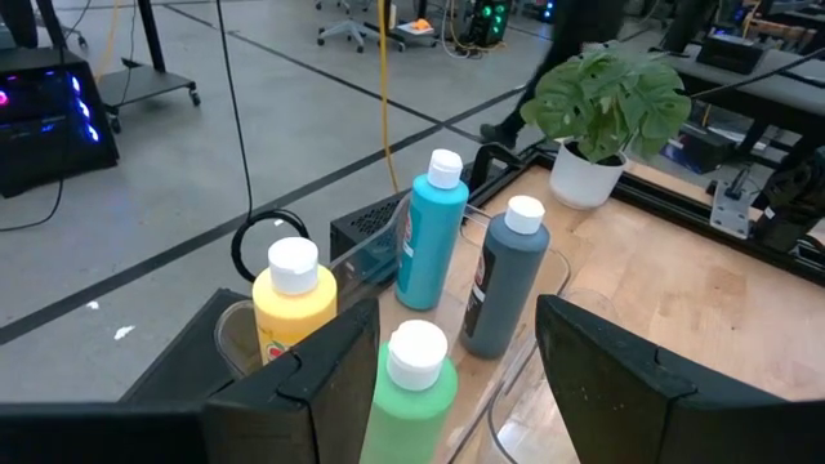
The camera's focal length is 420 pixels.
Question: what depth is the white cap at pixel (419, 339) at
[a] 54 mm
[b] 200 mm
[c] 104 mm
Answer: b

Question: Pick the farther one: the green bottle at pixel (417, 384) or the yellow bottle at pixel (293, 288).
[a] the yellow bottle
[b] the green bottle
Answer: a

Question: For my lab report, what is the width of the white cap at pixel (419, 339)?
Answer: 26 mm.

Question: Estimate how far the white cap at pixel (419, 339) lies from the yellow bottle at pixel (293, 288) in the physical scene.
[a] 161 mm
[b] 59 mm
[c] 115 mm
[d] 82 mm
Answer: d

